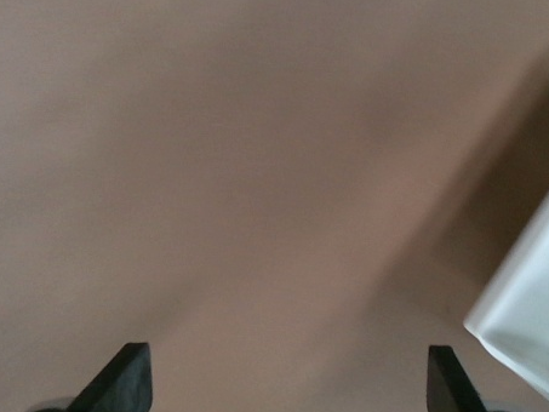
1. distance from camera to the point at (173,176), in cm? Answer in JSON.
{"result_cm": 27}
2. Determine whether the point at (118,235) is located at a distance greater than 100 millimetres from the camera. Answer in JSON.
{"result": true}
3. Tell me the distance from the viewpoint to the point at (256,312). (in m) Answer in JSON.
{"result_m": 0.33}
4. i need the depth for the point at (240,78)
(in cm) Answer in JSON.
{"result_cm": 26}
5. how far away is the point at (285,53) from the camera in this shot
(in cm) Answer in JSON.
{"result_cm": 27}
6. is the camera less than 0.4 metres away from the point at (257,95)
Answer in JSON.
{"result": true}
